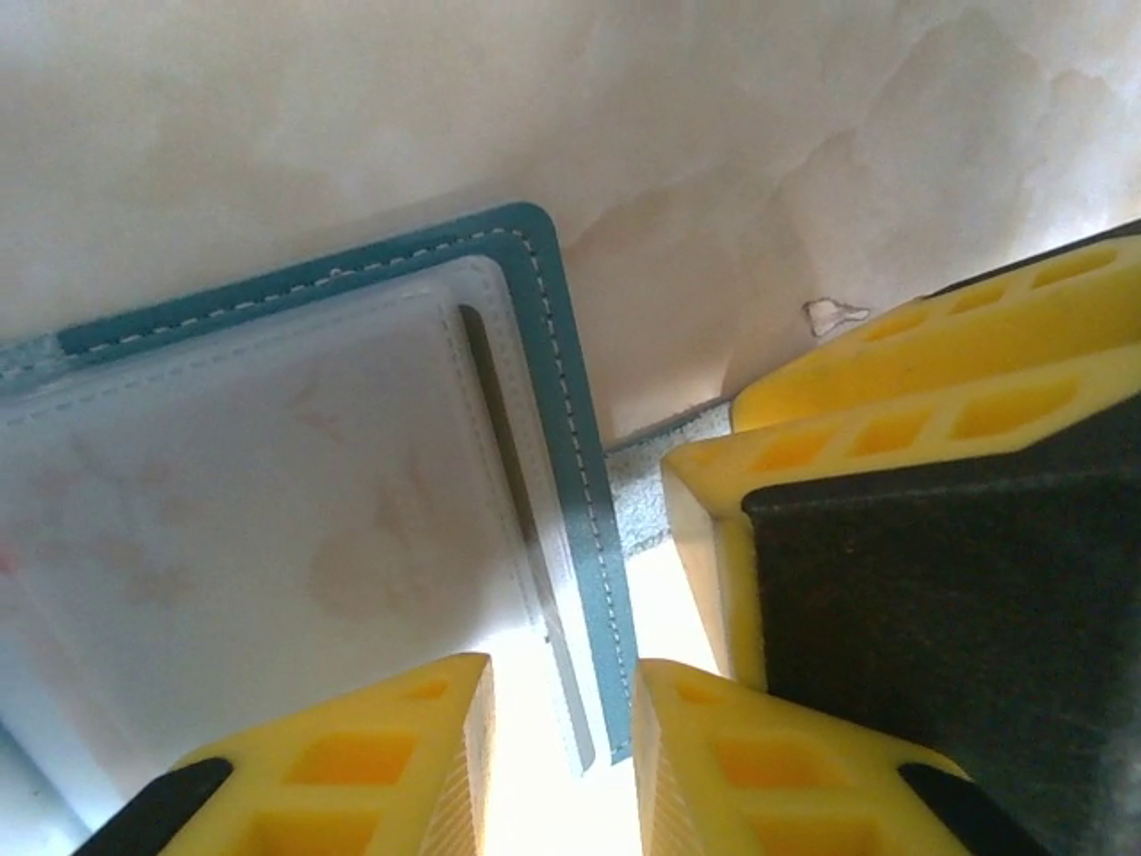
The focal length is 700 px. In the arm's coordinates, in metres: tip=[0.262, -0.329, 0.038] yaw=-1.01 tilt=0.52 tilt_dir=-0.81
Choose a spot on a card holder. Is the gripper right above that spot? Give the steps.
Card holder: at (578, 500)
Going straight down, the gripper lands at: (509, 621)
Error right in the picture ≈ 0.013 m
Error up in the picture ≈ 0.018 m
Picture right, in the arm's axes = (cos(yaw), sin(yaw)) = (cos(-1.01), sin(-1.01)) = (0.532, -0.847)
Picture up, in the arm's axes = (-sin(yaw), cos(yaw)) = (0.847, 0.532)
Move = error right × picture right + error up × picture up = 0.013 × (0.532, -0.847) + 0.018 × (0.847, 0.532) = (0.022, -0.001) m
Target = tip + move = (0.262, -0.329) + (0.022, -0.001) = (0.284, -0.330) m
Distance to move = √(0.022² + (-0.001)²) = 0.022 m
Lined up (within 0.02 m)? 0.022 ≥ 0.02, so no
